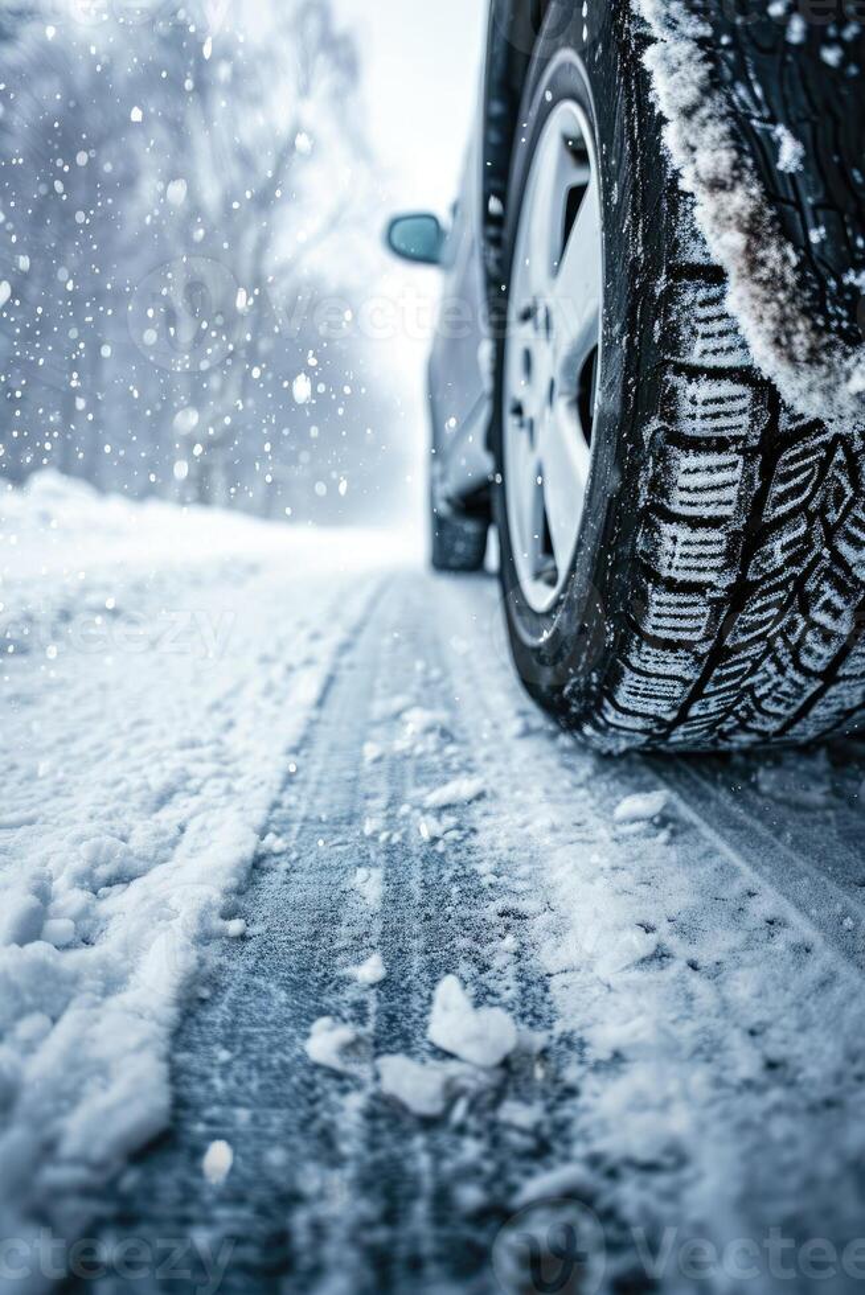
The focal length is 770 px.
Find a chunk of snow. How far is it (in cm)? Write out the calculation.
Location: (470, 1027)
Opposite edges: (433, 999), (508, 1056)
Apparent span = √((508 − 433)² + (1056 − 999)²) = 94 px
Real span ≈ 4.6 cm
Distance = focal length × real span ÷ apparent span = 770 × 4.6 ÷ 94 = 37.7 cm
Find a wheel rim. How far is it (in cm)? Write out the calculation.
Location: (554, 354)
Opposite edges: (538, 612), (566, 101)
Apparent span = √((566 − 538)² + (612 − 101)²) = 512 px
Real span ≈ 41.5 cm
Distance = focal length × real span ÷ apparent span = 770 × 41.5 ÷ 512 = 62.4 cm
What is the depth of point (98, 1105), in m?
0.331
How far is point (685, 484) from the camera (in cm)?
43.4
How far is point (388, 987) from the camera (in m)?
0.413
